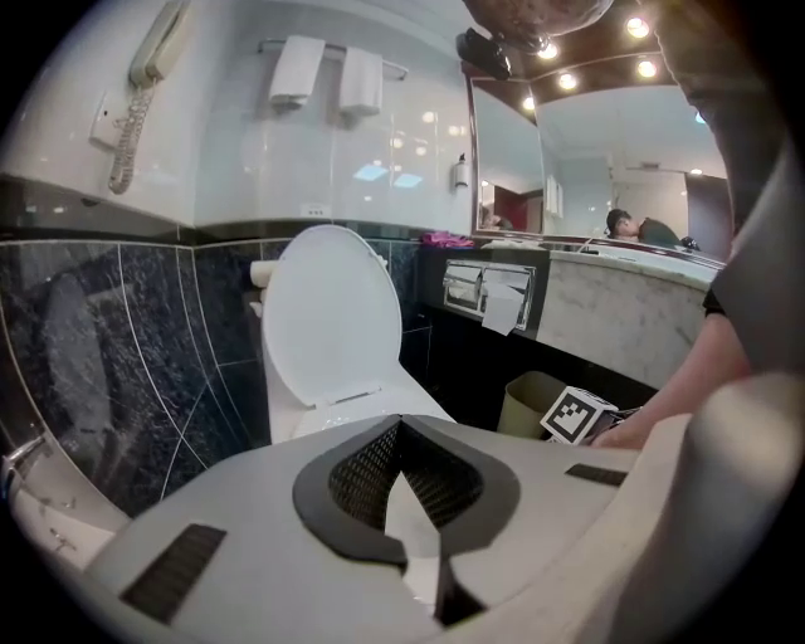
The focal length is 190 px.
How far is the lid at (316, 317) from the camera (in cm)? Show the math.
Physical size ≈ 34.7 cm
Edges: (263, 333), (395, 294)
Size in the image = √((395 - 263)² + (333 - 294)²) = 138 px
Distance from the camera = focal length · physical size / size in the image = 190 · 34.7 / 138 = 47.8 cm
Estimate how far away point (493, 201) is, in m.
0.857
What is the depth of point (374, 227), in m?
0.671
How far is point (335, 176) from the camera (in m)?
0.549
